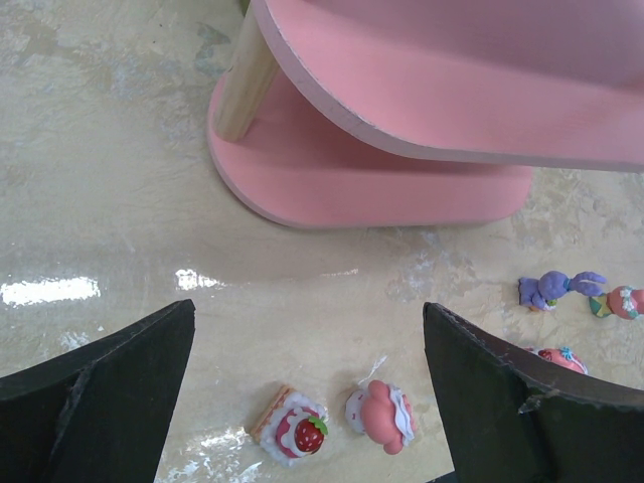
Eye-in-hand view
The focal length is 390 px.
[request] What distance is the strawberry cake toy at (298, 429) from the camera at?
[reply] 0.275 metres
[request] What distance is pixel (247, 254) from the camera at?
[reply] 0.349 metres
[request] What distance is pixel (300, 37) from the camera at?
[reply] 0.184 metres
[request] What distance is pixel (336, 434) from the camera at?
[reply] 0.347 metres
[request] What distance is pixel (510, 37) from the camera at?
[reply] 0.252 metres
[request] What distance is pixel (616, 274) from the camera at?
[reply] 0.569 metres
